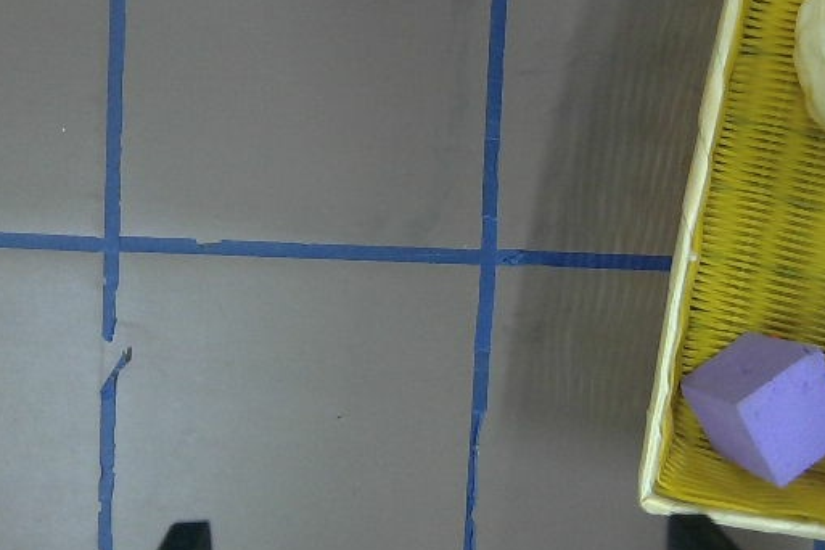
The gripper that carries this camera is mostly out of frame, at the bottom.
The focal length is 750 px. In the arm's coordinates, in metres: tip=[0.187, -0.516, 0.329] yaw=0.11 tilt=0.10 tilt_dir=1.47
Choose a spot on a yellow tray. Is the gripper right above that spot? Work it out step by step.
Yellow tray: at (782, 254)
Spot straight below the gripper: (392, 353)
Gap right in the picture ≈ 0.254 m
Gap up in the picture ≈ 0.058 m
Picture right, in the arm's axes = (cos(yaw), sin(yaw)) = (cos(0.11), sin(0.11)) = (0.994, 0.110)
Picture up, in the arm's axes = (-sin(yaw), cos(yaw)) = (-0.110, 0.994)
Move = gap right * picture right + gap up * picture up = 0.254 * (0.994, 0.110) + 0.058 * (-0.110, 0.994) = (0.246, 0.086) m
New position = tip + move = (0.187, -0.516) + (0.246, 0.086) = (0.433, -0.430) m
Distance to move = sqrt(0.246^2 + 0.086^2) = 0.261 m
Lined up (within 0.02 m)? 0.261 >= 0.02, so no
